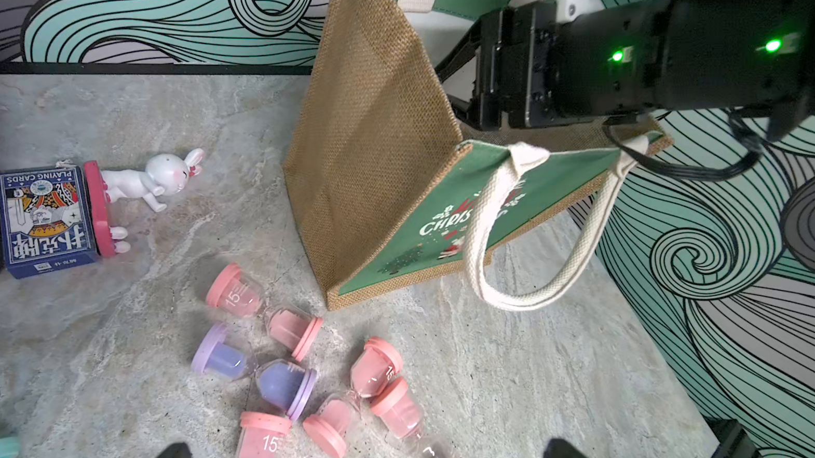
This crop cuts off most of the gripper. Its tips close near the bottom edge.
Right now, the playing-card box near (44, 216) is thirty-five centimetres from the gripper tips.
